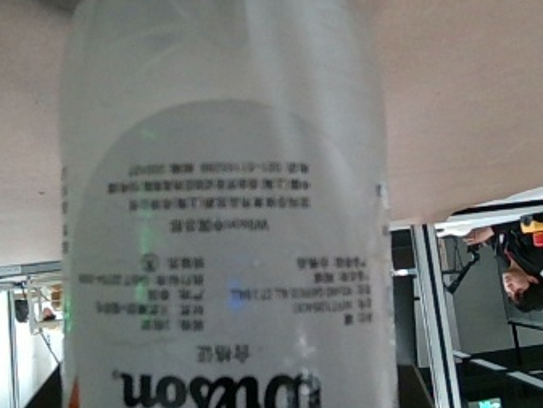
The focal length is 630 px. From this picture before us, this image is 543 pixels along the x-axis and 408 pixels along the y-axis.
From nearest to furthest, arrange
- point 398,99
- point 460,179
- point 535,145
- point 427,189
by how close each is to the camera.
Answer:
point 398,99
point 535,145
point 460,179
point 427,189

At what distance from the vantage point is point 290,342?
0.10 m

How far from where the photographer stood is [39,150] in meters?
0.27

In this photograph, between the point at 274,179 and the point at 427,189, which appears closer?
the point at 274,179

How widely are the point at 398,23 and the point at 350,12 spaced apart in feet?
0.17

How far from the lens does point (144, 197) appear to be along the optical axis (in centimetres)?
10.6

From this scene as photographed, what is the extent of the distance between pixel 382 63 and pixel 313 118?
0.10 m

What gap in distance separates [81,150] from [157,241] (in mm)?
25

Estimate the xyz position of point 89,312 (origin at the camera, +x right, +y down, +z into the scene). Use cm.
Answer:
(-3.2, 1.9, 11.1)

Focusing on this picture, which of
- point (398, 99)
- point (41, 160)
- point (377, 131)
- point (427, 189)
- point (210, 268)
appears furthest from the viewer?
point (427, 189)

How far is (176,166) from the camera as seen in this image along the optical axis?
10.5 centimetres

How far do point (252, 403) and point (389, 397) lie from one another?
0.03m

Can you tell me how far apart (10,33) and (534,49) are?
0.528ft

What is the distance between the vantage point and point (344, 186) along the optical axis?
11.2 centimetres

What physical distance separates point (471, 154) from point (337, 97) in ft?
1.14

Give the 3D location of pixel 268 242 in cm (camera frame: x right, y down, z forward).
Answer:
(-0.1, 0.6, 10.5)

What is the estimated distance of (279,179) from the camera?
0.11 metres

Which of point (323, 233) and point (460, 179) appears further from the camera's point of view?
point (460, 179)

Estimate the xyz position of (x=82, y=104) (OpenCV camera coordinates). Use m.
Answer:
(-0.035, -0.018, 0.114)

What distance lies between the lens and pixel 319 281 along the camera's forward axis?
0.11 m

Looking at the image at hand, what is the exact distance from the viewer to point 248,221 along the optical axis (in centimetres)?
10.4

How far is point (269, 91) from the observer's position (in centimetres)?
10.7

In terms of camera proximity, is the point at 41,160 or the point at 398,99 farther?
the point at 41,160
